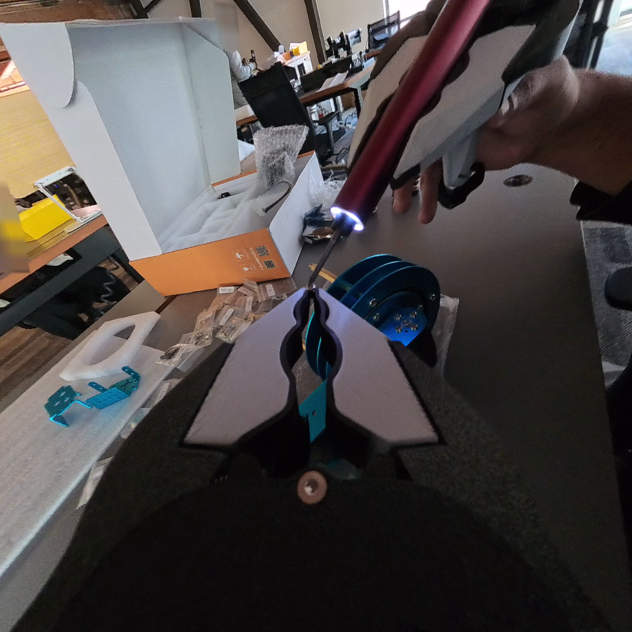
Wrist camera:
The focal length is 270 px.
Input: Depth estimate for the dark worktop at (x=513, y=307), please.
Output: The camera is 0.262 m from the dark worktop at (x=513, y=307).
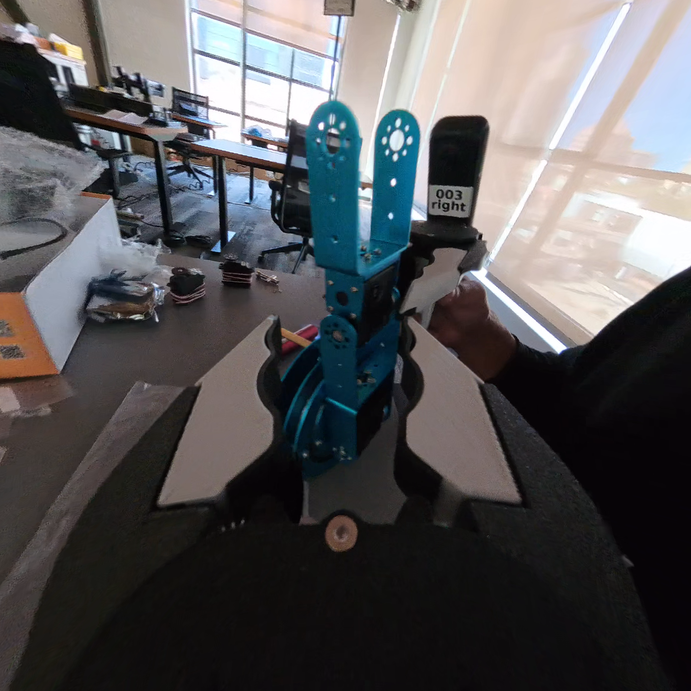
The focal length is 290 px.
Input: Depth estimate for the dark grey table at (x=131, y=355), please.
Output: The camera is 0.320 m from the dark grey table at (x=131, y=355).
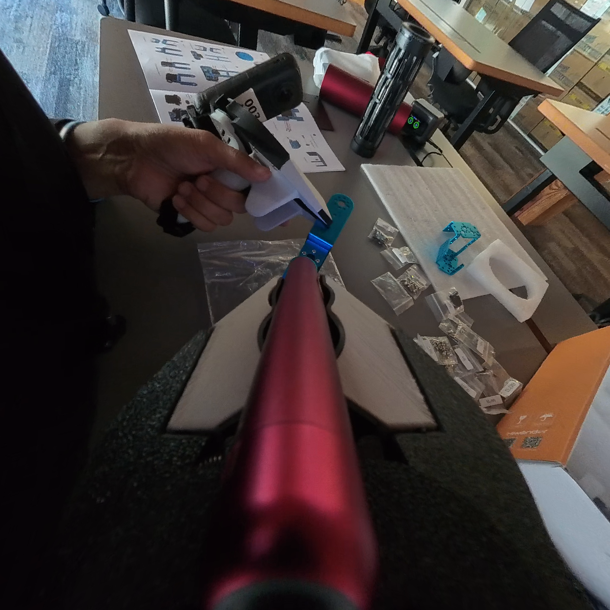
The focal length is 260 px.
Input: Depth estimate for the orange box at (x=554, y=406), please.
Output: The camera is 0.273 m from the orange box at (x=554, y=406).
